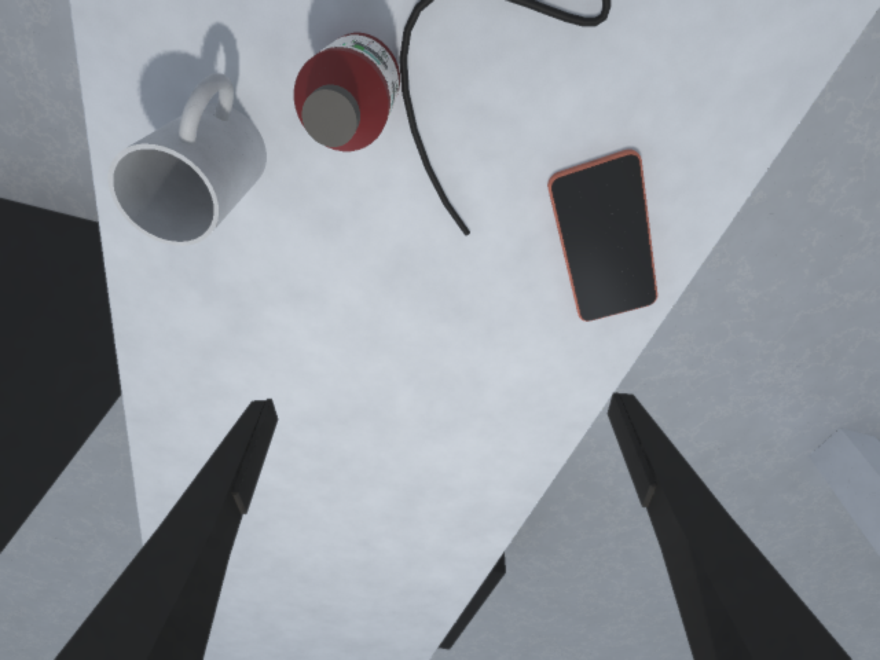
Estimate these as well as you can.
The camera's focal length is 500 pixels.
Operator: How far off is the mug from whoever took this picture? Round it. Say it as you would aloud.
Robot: Thirty-eight centimetres
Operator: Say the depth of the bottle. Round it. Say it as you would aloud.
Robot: Twenty-seven centimetres
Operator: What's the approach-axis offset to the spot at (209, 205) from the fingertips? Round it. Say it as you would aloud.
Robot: Twenty-six centimetres
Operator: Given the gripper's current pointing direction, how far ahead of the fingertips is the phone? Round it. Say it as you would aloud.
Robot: Twenty-eight centimetres
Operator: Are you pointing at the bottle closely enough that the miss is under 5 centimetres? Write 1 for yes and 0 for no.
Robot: 0
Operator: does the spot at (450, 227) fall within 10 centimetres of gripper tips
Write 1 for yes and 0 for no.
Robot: 0
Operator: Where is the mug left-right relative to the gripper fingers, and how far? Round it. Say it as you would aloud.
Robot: Left twenty centimetres
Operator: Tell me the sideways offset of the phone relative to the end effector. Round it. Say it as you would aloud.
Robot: Right fourteen centimetres
